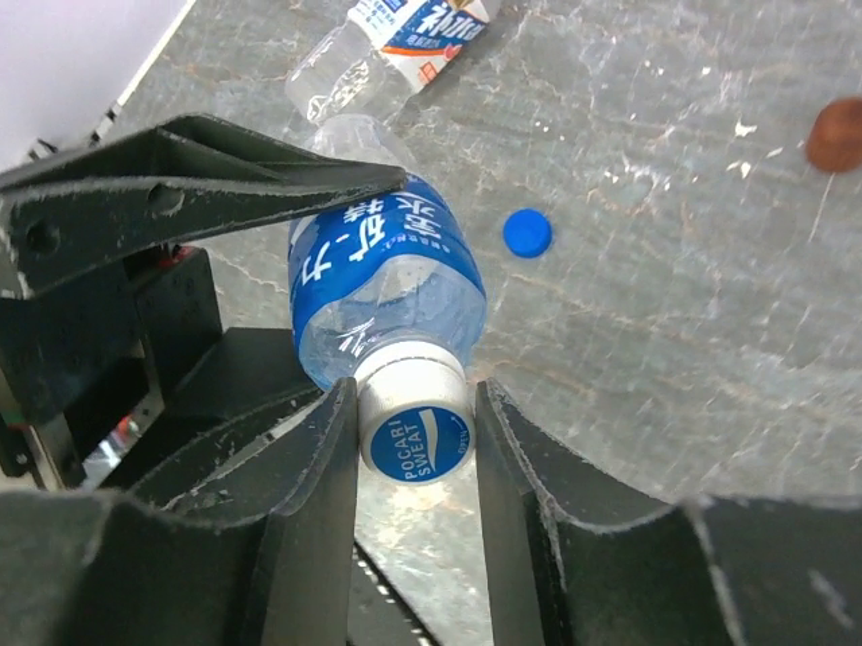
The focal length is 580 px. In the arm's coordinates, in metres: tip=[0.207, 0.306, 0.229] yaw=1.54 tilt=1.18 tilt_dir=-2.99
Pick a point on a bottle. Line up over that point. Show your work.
Bottle: pixel (387, 288)
Going straight down, the gripper lands at: (570, 437)
Error right in the image ≈ -0.013 m
Error up in the image ≈ 0.031 m
Image right, in the arm's axes = (cos(yaw), sin(yaw)) = (cos(1.54), sin(1.54)) = (0.031, 1.000)
Image up, in the arm's axes = (-sin(yaw), cos(yaw)) = (-1.000, 0.031)
Move = error right × image right + error up × image up = -0.013 × (0.031, 1.000) + 0.031 × (-1.000, 0.031) = (-0.031, -0.012) m
Target = tip + move = (0.207, 0.306) + (-0.031, -0.012) = (0.176, 0.294) m
Length of the move = √((-0.031)² + (-0.012)²) = 0.033 m
Lined up to begin with (within 0.02 m)? 0.033 ≥ 0.02, so no
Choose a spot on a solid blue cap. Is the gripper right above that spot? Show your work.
Solid blue cap: pixel (525, 228)
Going straight down, the gripper lands at: (570, 437)
Error right in the image ≈ -0.017 m
Error up in the image ≈ 0.130 m
Image right, in the arm's axes = (cos(yaw), sin(yaw)) = (cos(1.54), sin(1.54)) = (0.031, 1.000)
Image up, in the arm's axes = (-sin(yaw), cos(yaw)) = (-1.000, 0.031)
Move = error right × image right + error up × image up = -0.017 × (0.031, 1.000) + 0.130 × (-1.000, 0.031) = (-0.131, -0.013) m
Target = tip + move = (0.207, 0.306) + (-0.131, -0.013) = (0.076, 0.293) m
Length of the move = √((-0.131)² + (-0.013)²) = 0.132 m
Lined up (within 0.02 m)? 0.132 ≥ 0.02, so no
